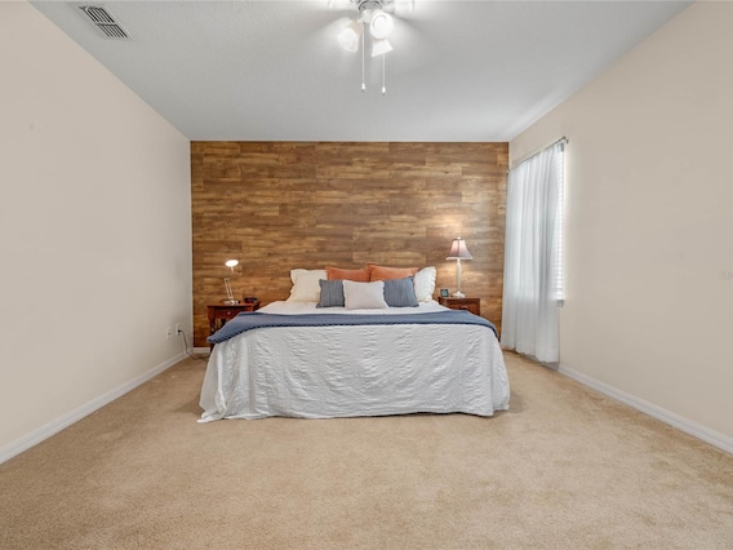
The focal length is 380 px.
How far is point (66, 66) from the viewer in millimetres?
2461

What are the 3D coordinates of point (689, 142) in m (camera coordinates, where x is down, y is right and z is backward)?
(-0.82, 1.99, -2.40)

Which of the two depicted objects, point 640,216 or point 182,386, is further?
point 182,386

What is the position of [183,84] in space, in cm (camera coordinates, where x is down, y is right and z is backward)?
(-163, -156, -316)

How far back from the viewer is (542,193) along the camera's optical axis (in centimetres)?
393

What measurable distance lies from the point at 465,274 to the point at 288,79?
9.92ft

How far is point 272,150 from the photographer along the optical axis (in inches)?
182

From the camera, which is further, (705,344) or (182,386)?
(182,386)

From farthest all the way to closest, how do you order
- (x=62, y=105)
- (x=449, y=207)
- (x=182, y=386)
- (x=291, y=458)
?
(x=449, y=207)
(x=182, y=386)
(x=62, y=105)
(x=291, y=458)

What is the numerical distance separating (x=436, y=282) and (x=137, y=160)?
11.4 feet

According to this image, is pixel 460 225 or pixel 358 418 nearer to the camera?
pixel 358 418

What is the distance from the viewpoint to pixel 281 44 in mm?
2623

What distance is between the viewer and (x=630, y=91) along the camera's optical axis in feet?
9.38

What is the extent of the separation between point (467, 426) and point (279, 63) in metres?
2.95

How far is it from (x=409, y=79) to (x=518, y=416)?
274cm

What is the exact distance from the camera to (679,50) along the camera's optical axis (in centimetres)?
246

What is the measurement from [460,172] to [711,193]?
9.11 feet

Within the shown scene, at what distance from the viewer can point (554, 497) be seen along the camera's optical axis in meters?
1.70

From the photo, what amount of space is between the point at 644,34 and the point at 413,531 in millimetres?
3358

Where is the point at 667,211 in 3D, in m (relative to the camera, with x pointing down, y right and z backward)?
(-0.42, 1.98, -2.55)

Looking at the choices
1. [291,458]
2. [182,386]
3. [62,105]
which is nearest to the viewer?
[291,458]

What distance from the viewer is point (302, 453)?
209 centimetres

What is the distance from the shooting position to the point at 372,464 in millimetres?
1978
